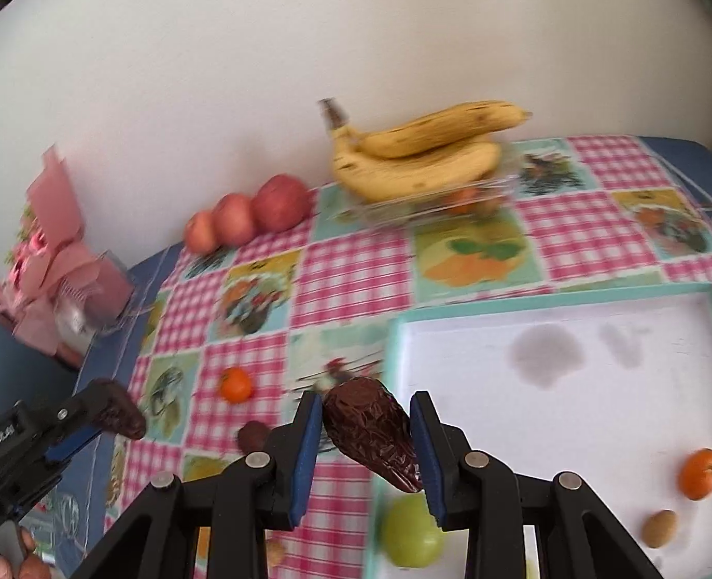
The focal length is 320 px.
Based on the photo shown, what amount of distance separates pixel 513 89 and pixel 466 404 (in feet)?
1.228

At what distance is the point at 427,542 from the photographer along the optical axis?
0.421ft

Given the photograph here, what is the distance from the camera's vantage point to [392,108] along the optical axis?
0.358 m

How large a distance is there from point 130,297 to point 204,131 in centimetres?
33.6

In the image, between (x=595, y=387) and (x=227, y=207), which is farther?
(x=227, y=207)

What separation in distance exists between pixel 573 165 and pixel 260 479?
0.422 meters

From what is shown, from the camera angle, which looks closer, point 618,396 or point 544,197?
point 618,396

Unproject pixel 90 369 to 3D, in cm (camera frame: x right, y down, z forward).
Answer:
(-52.1, 14.1, 44.5)

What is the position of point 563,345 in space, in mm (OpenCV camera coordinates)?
(150, 37, 192)

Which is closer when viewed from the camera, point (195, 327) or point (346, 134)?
point (346, 134)

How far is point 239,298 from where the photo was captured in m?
0.357

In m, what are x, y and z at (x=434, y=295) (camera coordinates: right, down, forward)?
(0.065, 0.005, 0.258)

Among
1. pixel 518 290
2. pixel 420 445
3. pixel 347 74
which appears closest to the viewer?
pixel 420 445

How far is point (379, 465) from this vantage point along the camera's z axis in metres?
0.110

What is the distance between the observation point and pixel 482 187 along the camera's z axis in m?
0.252

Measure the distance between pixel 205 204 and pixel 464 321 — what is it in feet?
1.505

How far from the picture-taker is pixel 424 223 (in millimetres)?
322

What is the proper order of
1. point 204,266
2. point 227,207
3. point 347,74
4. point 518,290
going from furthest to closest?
point 204,266 > point 227,207 > point 347,74 > point 518,290

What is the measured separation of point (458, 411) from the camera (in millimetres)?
197

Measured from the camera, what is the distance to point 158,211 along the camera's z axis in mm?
497

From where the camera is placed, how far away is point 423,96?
1.117ft

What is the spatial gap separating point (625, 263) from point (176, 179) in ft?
1.987

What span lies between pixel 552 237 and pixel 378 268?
16.8cm
